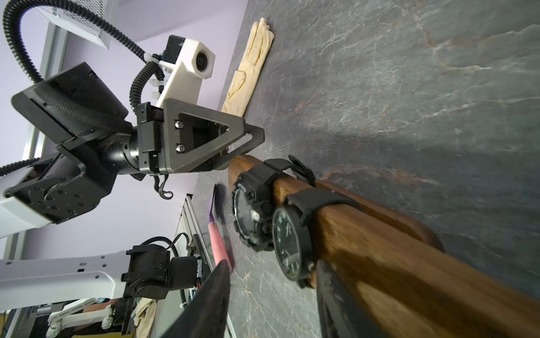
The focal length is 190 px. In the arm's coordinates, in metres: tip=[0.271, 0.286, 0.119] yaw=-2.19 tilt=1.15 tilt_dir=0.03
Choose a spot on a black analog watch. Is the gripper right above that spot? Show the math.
Black analog watch: pixel (293, 217)
Where the gripper would land: (297, 269)
Gap right in the image: about 0.004 m
Gap up in the image: about 0.026 m
Image right, in the arm's axes = (cos(yaw), sin(yaw)) = (cos(-2.19), sin(-2.19)) = (-0.580, -0.814)
Image up, in the arm's axes = (-sin(yaw), cos(yaw)) = (0.814, -0.580)
Move = gap right * image right + gap up * image up = 0.004 * (-0.580, -0.814) + 0.026 * (0.814, -0.580) = (0.019, -0.018) m
Goal = tip + move = (0.271, 0.286) + (0.019, -0.018) = (0.290, 0.268) m
Length of the move = sqrt(0.019^2 + (-0.018)^2) = 0.026 m
Lined up (within 0.02 m)? 0.026 >= 0.02, so no
